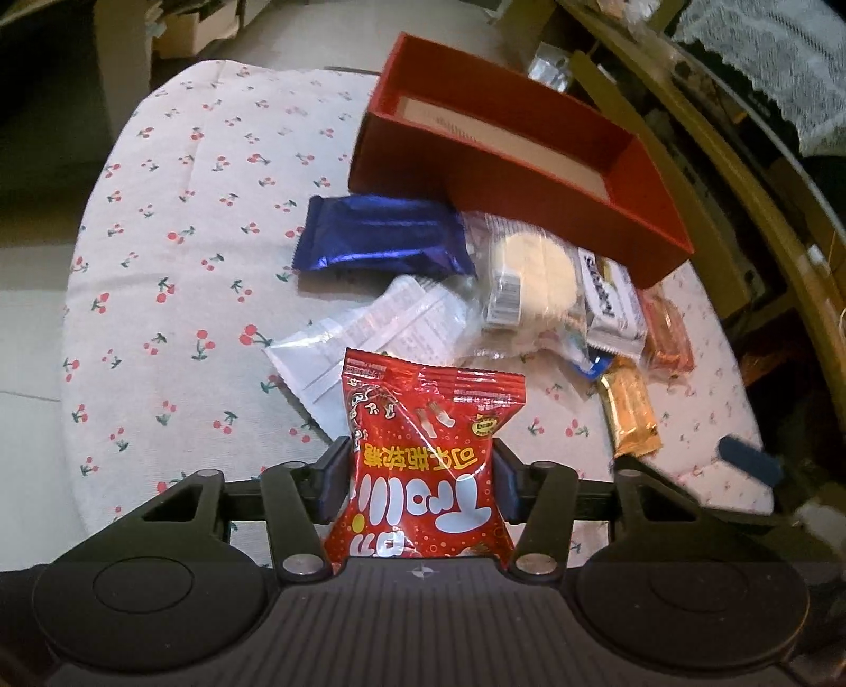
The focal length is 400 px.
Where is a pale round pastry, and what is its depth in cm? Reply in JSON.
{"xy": [544, 268], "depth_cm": 21.7}
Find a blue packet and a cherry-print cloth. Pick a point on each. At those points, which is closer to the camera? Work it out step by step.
Blue packet: pixel (353, 232), depth: about 21.9 cm
Cherry-print cloth: pixel (183, 282), depth: about 19.3 cm
Comparison: 19.3 < 21.9
Answer: cherry-print cloth
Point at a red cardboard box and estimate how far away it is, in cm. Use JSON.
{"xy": [524, 175], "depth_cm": 23.5}
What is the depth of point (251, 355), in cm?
19.1
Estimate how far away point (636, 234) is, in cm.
26.8
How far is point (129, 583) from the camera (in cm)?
4.5
